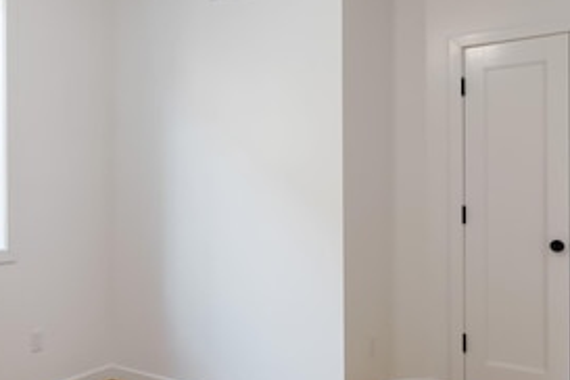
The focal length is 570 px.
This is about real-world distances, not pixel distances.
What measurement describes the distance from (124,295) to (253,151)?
4.41 feet

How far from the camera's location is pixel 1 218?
2.95 metres

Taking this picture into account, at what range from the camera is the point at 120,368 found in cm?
364

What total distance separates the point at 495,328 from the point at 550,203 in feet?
2.54

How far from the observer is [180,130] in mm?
3444

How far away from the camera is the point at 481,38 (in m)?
3.61

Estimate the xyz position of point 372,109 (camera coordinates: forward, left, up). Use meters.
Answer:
(3.40, -0.46, 0.46)

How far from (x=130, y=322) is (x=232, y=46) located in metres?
1.87

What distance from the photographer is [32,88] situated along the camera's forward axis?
311 centimetres

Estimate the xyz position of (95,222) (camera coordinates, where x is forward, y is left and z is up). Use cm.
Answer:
(359, 126, -22)

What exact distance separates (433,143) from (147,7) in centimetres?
198

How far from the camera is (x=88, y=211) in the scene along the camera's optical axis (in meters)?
3.54

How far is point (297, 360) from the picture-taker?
3.09m

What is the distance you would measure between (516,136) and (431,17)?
0.88 meters

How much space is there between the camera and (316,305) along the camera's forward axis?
10.0 feet

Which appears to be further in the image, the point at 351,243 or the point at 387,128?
the point at 387,128

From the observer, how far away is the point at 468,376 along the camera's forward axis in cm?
366

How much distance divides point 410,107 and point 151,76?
1.62 metres

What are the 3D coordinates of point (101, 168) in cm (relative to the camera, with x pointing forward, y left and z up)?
(364, 124, 15)
